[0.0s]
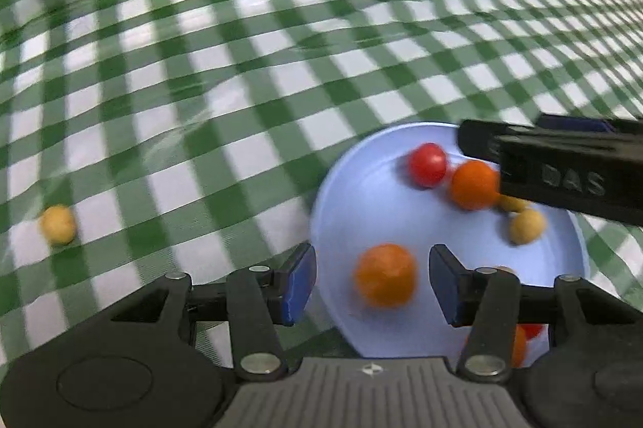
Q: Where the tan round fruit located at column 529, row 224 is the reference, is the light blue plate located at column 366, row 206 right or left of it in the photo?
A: left
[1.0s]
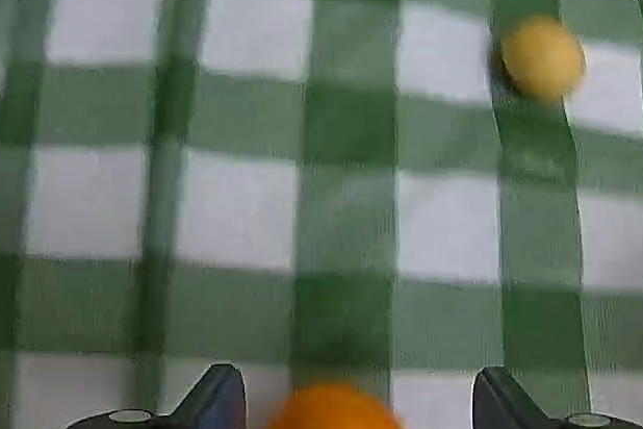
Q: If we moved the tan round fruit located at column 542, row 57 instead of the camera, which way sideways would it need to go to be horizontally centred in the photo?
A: left
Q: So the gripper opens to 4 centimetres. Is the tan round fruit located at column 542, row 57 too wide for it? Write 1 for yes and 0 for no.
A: 0
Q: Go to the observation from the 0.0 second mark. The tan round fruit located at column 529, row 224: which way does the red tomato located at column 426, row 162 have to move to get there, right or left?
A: right
